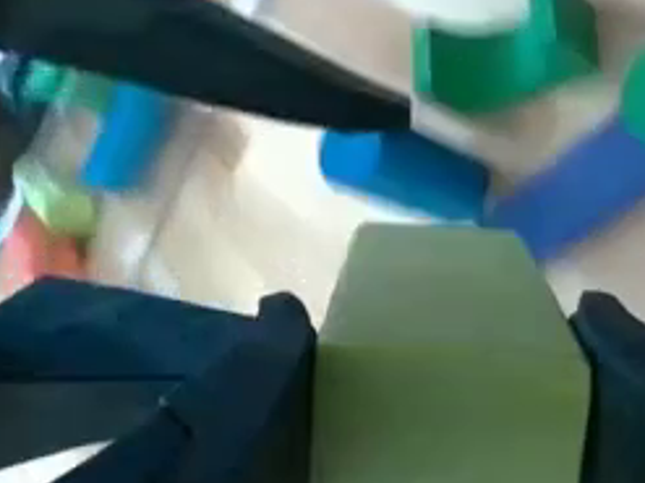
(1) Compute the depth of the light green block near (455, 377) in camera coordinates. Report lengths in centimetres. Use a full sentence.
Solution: Judging by eye, the light green block near (455, 377) is 8.8 cm from the camera.
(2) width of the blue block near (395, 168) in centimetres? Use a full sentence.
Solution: The breadth of the blue block near (395, 168) is about 2.4 cm.
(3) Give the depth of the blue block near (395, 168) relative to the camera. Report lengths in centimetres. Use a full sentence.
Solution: The distance between the camera and the blue block near (395, 168) comes out to 27.7 cm.
